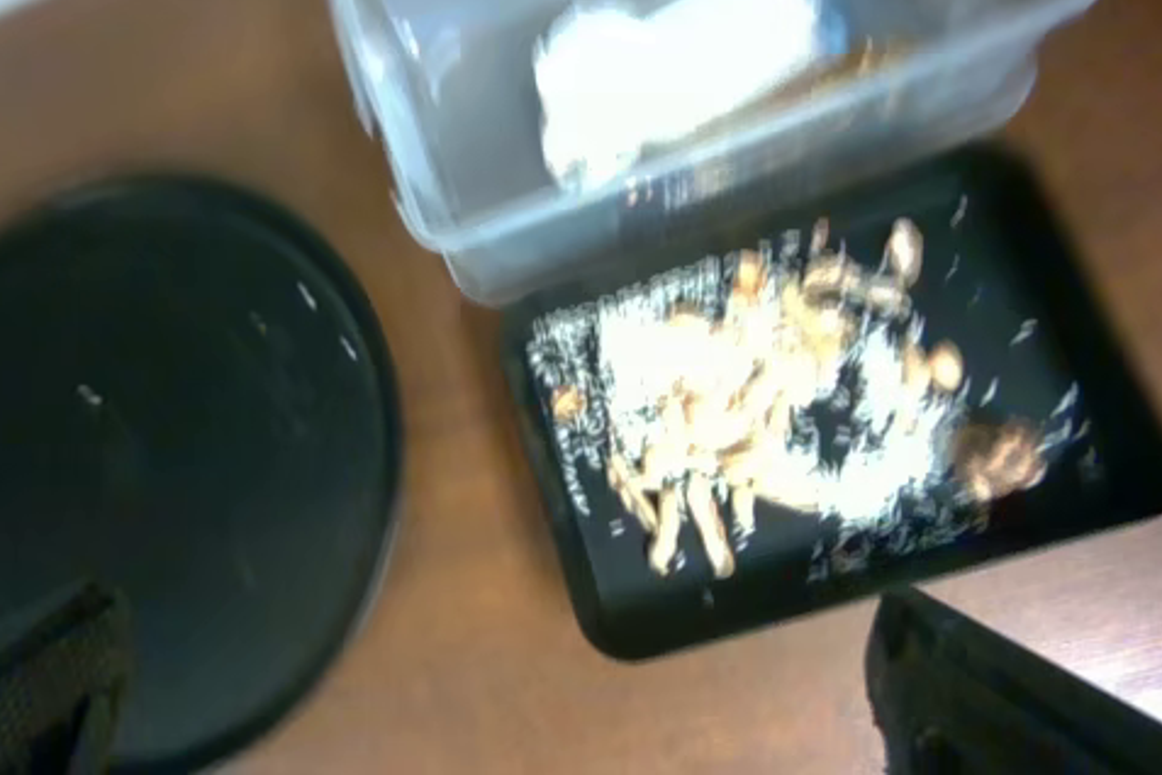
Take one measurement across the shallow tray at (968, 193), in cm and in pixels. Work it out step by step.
Physical span: about 28.5 cm
Edge pixels: (541, 490), (1102, 319)
Apparent span = sqrt((1102 - 541)^2 + (490 - 319)^2) = 586 px
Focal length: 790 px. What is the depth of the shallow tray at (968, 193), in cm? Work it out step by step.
Depth = focal length * physical span / apparent span = 790 * 28.5 / 586 = 38.4 cm
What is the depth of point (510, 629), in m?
0.41
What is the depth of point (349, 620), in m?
0.42
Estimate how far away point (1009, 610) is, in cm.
36.6
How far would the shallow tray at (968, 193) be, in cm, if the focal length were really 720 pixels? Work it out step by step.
Depth = focal length * physical span / apparent span = 720 * 28.5 / 586 = 35.0 cm
